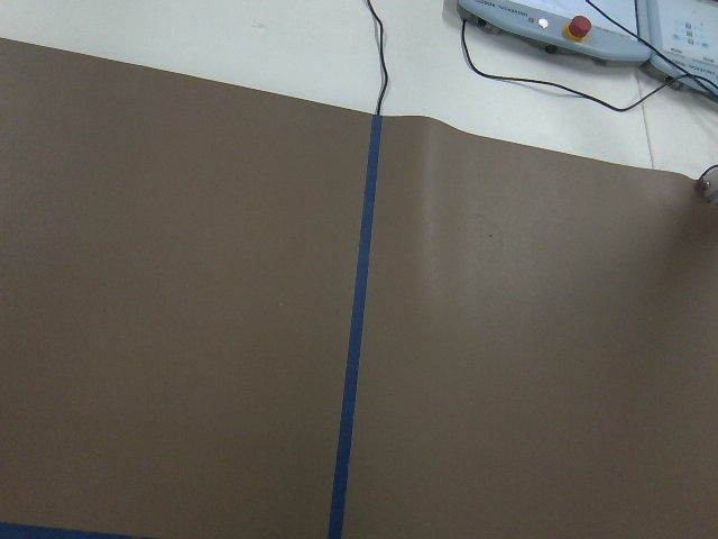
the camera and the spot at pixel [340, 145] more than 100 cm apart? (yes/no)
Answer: no
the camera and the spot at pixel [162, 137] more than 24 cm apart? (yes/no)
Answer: yes
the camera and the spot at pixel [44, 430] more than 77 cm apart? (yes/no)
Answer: no
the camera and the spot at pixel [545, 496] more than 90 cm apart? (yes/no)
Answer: no
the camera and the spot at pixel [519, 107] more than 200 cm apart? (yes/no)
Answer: no
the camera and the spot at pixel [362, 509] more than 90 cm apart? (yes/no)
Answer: no
